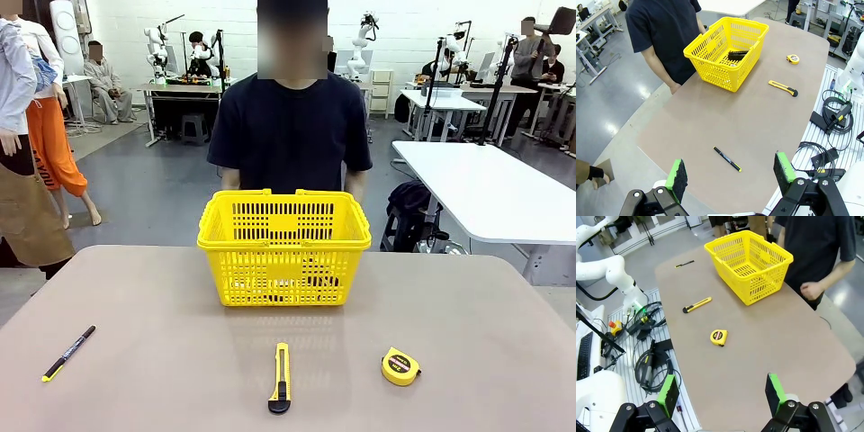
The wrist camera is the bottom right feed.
| distance camera to the basket at column 765, row 283 | 60.5 centimeters |
| the surface at column 837, row 260 or the surface at column 595, row 337 farther away | the surface at column 837, row 260 |
| depth of the surface at column 580, row 330 | 97.6 centimeters |
